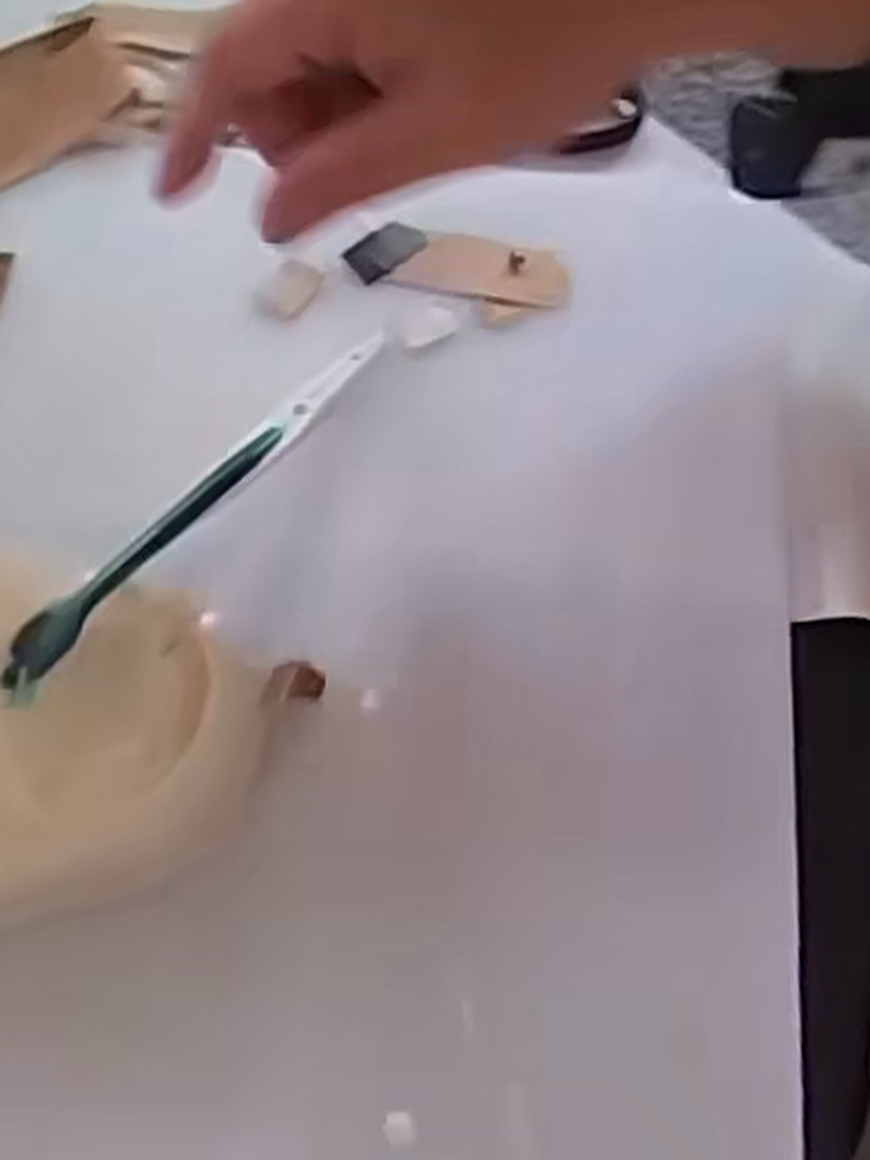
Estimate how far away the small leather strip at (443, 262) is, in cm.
50.9
